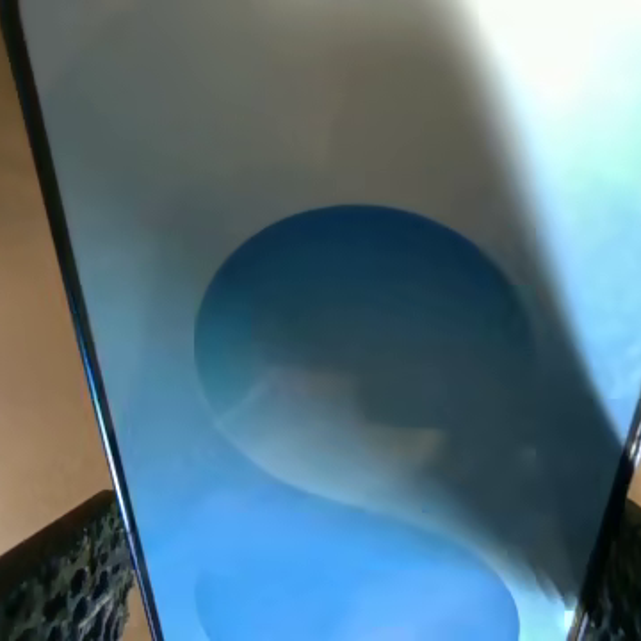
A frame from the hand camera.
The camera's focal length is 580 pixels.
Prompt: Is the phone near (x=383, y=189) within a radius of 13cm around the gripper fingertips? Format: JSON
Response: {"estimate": true}

